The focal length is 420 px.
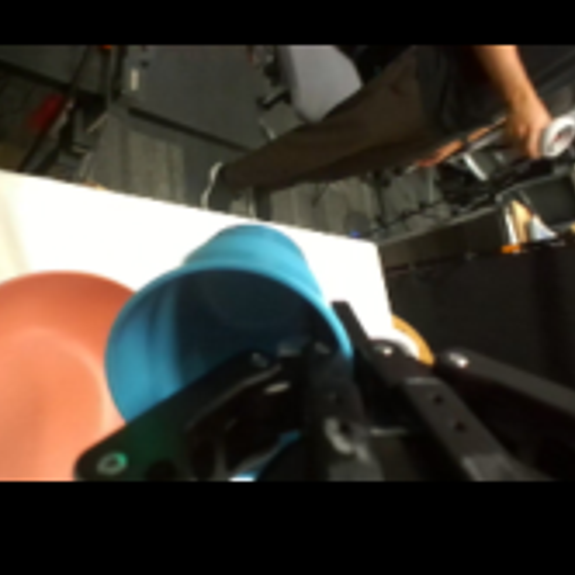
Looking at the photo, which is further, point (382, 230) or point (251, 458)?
point (382, 230)

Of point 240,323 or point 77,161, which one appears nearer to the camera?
point 240,323

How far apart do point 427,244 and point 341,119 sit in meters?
0.702

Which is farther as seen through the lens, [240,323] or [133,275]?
[133,275]

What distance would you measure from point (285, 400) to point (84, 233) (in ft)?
0.916

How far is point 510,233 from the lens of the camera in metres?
1.565

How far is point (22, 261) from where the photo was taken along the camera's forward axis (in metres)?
0.287

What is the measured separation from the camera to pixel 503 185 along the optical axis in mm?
2949

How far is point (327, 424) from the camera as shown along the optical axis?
0.085m

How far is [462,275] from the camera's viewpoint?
4.521 ft

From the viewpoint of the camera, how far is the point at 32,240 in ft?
0.966

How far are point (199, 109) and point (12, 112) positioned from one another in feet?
3.294

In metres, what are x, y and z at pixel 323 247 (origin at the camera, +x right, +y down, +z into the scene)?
(0.050, -0.056, 0.590)

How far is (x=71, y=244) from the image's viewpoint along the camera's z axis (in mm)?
316

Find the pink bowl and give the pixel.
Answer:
(8,379)

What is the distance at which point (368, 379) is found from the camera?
0.113 meters

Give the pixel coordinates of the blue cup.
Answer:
[223, 327]

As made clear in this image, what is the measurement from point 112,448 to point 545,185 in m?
3.638

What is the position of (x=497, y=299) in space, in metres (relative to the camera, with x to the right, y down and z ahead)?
(0.620, 0.034, 1.297)
